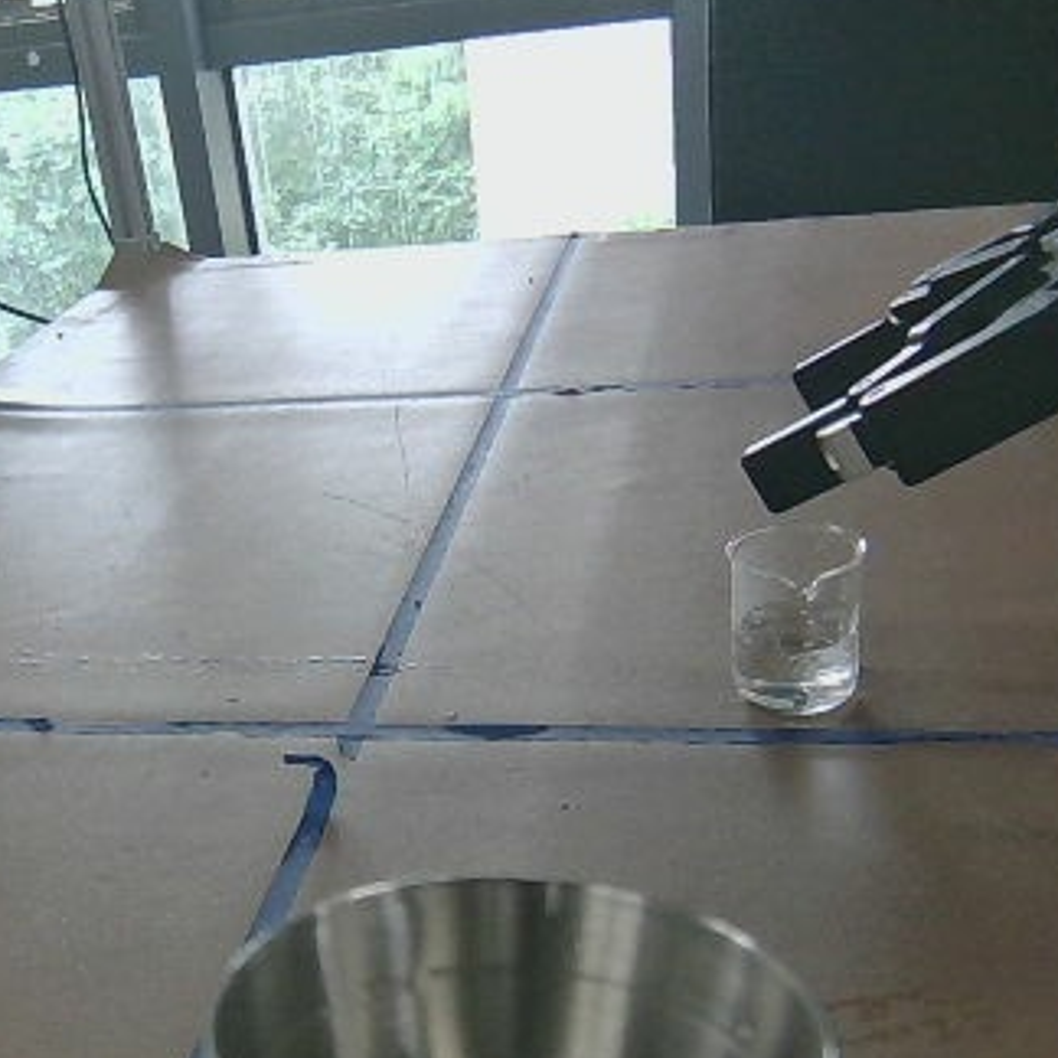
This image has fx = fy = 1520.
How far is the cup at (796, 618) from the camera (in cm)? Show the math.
Physical size: about 4.4 cm
Opposite edges: (733, 618), (857, 618)
Size in pixels = 857 - 733 = 124 px
Distance from the camera = focal length * physical size / size in pixels = 1520 * 4.4 / 124 = 53.9 cm
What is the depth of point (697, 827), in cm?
51.3
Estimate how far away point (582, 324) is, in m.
1.032
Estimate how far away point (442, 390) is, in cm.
95.0
